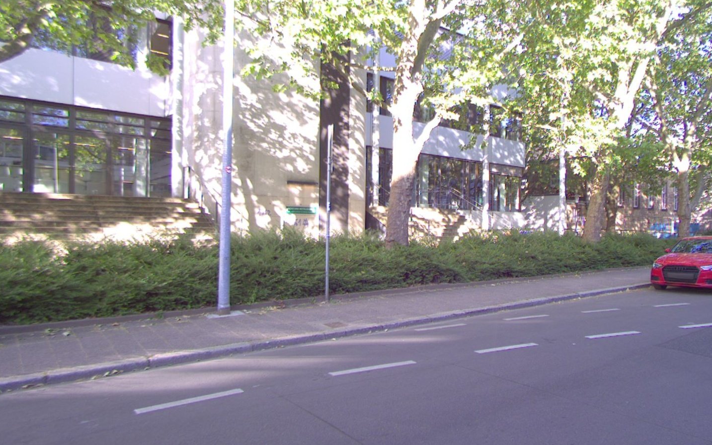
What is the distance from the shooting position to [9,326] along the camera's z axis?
673 cm

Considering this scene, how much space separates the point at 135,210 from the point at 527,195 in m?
33.6

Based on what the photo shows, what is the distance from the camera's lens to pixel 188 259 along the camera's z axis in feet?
29.2

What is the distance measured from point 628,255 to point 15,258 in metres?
17.1

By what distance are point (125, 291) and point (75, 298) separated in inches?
25.4

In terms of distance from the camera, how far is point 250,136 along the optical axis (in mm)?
17158

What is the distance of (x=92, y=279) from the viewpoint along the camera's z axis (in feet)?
26.8

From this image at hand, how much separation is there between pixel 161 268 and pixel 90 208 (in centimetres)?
765

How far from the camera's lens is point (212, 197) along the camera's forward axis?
16921 mm

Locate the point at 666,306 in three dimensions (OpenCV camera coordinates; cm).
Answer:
(614, 160, 930)

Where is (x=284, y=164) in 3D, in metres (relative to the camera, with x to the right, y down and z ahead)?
(-2.52, -2.01, 17.91)

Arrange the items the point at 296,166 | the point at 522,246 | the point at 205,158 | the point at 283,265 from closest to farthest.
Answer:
1. the point at 283,265
2. the point at 522,246
3. the point at 205,158
4. the point at 296,166

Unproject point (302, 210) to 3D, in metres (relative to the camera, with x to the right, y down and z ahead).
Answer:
(-1.93, -0.43, 18.29)

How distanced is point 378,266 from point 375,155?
37.6 feet

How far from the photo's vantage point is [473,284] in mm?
11709

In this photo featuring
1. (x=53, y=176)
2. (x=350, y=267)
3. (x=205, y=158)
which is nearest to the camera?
(x=350, y=267)

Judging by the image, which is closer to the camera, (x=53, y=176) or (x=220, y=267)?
(x=220, y=267)

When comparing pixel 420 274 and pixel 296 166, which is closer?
pixel 420 274

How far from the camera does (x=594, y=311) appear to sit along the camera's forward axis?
8917mm

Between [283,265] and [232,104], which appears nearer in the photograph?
[232,104]

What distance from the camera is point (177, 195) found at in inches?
660

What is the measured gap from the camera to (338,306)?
8862mm

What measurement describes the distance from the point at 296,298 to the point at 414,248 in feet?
11.0
